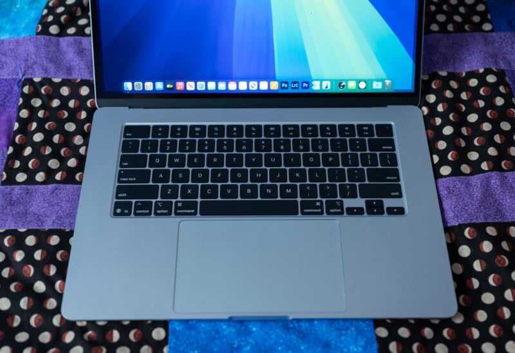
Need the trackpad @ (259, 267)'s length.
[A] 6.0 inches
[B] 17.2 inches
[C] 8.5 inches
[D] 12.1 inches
A
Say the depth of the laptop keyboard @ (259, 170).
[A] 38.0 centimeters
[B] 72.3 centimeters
B
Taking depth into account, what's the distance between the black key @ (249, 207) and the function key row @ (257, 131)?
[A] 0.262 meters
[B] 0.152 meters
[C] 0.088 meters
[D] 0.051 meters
C
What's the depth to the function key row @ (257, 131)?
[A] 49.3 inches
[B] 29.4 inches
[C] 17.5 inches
B
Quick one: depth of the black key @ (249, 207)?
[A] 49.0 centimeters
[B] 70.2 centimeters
B
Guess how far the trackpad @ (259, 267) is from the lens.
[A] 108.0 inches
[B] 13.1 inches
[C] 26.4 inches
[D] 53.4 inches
C
